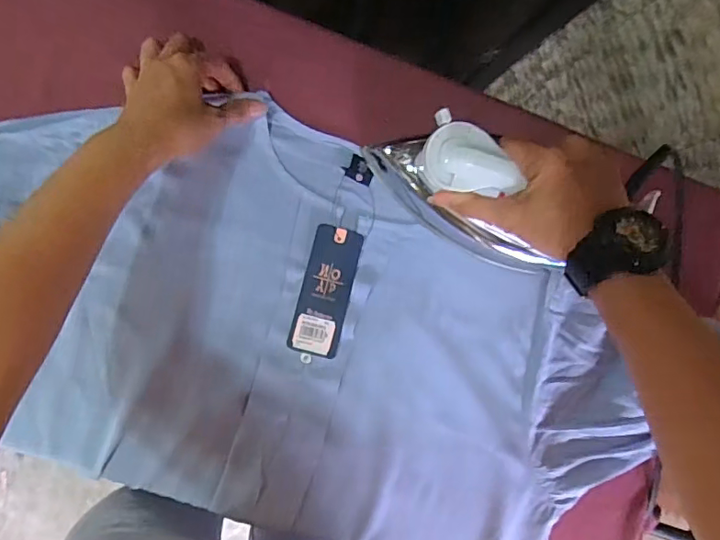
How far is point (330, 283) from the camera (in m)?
0.493
